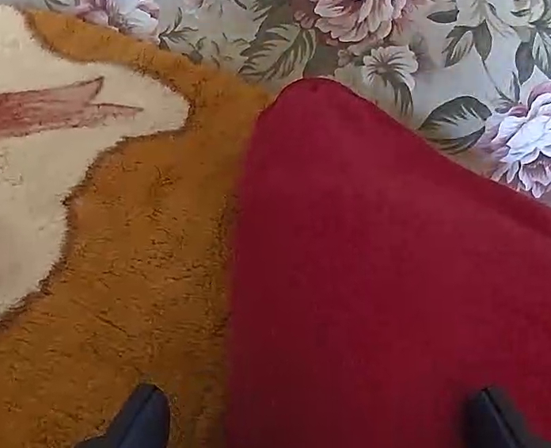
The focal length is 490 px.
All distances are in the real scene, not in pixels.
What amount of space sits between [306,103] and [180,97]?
0.302 ft

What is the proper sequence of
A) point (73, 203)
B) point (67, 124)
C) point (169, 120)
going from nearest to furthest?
point (73, 203) < point (67, 124) < point (169, 120)

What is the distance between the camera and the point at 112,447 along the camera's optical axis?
8.2cm

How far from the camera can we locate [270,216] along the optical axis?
0.143m

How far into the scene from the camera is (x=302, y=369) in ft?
0.360

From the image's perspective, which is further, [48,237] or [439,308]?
[48,237]

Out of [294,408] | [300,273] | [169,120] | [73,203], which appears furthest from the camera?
[169,120]

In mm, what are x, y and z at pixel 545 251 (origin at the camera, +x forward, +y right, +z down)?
(155, 95, 8)

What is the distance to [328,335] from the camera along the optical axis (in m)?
0.114

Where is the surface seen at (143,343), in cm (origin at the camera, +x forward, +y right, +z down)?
(14.4, -4.1, 3.6)

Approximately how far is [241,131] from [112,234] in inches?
4.01

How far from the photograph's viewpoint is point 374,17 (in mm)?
258

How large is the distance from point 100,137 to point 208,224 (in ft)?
0.222

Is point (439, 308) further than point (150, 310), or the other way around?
point (150, 310)

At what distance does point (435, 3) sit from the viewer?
248 mm

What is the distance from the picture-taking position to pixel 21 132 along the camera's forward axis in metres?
0.192

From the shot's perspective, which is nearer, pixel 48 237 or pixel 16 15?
pixel 48 237

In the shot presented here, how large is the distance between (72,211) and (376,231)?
0.110 metres

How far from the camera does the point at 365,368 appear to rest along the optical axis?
108 mm

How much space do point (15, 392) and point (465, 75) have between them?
271 mm

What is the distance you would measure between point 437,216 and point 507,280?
0.099ft

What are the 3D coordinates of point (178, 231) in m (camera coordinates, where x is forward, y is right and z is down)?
(0.183, -0.037, 0.003)

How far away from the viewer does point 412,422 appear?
100 millimetres
